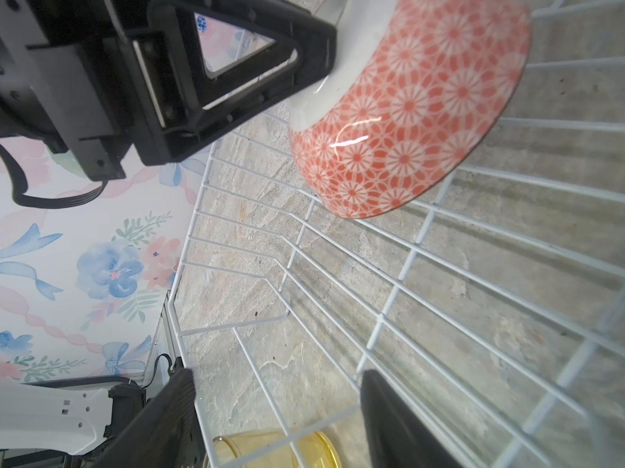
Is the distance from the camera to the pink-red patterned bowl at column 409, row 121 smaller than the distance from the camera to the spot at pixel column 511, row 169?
yes
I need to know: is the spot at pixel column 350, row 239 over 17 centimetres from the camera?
yes
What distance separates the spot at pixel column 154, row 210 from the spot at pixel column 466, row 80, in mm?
638 millimetres
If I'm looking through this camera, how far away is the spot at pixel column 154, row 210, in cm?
57 centimetres
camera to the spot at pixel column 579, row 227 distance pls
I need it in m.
0.15 metres
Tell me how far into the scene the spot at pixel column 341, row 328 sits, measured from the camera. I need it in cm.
23 centimetres
